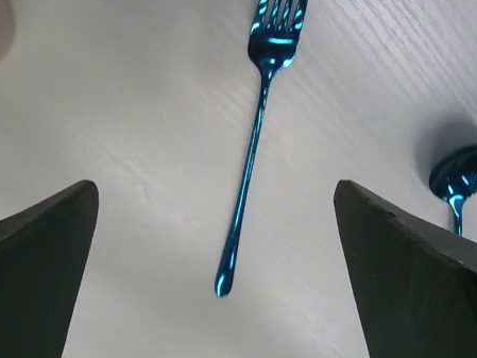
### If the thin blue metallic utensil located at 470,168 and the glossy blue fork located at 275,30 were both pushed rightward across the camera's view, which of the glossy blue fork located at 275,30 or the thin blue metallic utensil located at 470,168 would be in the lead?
the thin blue metallic utensil

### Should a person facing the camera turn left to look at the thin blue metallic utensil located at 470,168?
yes

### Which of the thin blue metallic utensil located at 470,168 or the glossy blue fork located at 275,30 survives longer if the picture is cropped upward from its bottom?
the glossy blue fork

